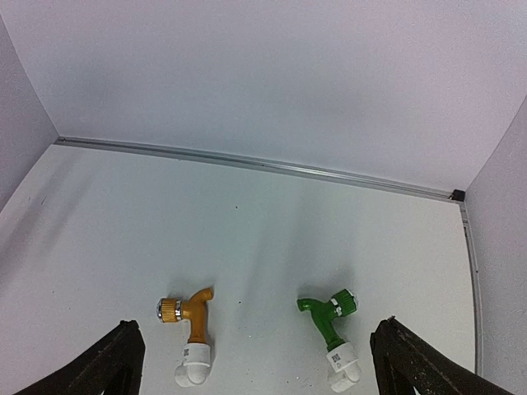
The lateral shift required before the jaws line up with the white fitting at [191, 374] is 3.6 in left.
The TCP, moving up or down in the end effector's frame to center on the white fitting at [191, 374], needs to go 10.8 in down.
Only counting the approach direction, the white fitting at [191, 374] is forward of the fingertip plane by 5.0 in.
